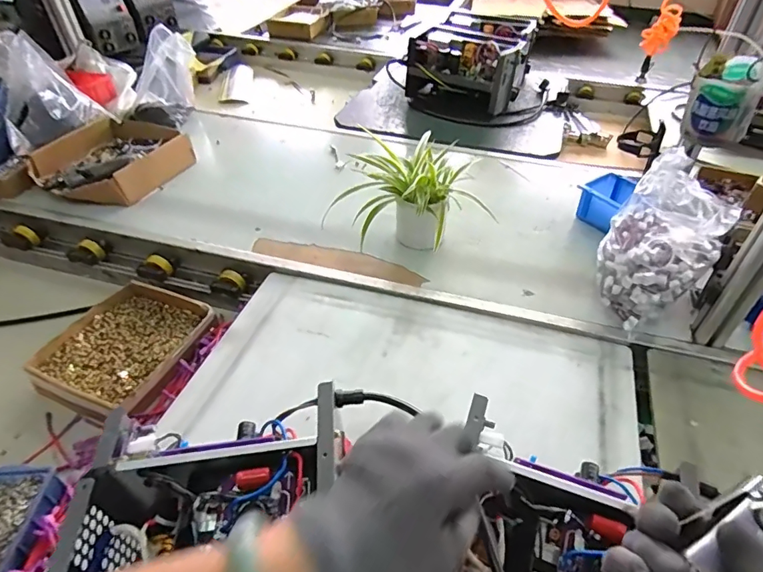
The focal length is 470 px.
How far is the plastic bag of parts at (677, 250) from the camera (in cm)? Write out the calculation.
Edges: (617, 317), (737, 204)
Physical span ≈ 25.2 cm
Apparent span = √((737 − 617)² + (317 − 204)²) = 165 px
Depth = focal length × physical span / apparent span = 470 × 25.2 / 165 = 71.8 cm
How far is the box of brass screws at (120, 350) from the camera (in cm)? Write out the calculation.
Edges: (177, 293), (65, 407)
Physical span ≈ 25.5 cm
Apparent span = √((177 − 65)² + (407 − 293)²) = 160 px
Depth = focal length × physical span / apparent span = 470 × 25.5 / 160 = 74.9 cm
